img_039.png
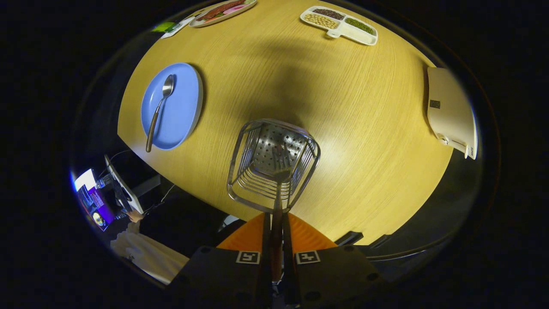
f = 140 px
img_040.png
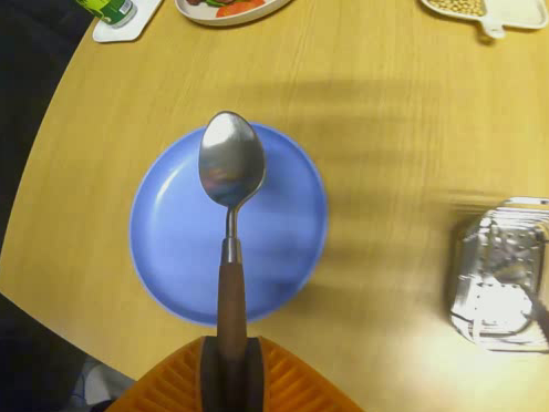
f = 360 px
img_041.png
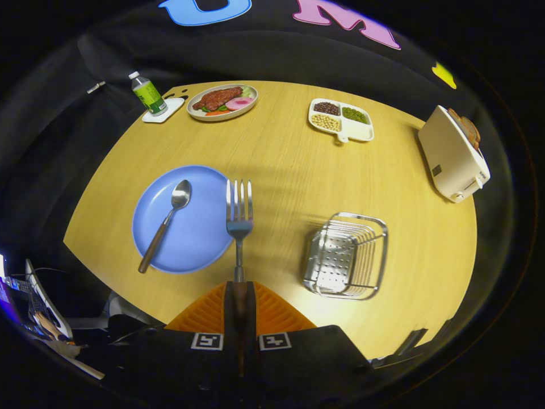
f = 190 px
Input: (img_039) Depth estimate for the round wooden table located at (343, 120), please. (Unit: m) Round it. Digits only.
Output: 0.20
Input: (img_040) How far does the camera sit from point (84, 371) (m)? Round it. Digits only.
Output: 1.15
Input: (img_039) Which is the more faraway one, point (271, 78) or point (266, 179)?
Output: point (266, 179)
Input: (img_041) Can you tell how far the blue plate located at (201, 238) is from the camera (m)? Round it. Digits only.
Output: 0.27
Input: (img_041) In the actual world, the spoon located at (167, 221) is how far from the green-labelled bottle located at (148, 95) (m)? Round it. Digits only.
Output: 0.47
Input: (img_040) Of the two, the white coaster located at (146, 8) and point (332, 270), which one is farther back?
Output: white coaster located at (146, 8)
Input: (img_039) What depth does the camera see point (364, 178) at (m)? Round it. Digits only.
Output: 0.23
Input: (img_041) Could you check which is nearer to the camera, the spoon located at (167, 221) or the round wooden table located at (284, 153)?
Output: spoon
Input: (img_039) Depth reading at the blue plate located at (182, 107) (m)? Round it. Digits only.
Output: 0.21
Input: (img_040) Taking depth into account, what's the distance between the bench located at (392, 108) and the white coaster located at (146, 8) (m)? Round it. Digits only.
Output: 0.45
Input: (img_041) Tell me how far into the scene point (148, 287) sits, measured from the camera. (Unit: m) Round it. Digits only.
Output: 0.24
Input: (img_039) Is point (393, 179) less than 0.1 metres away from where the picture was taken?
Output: no
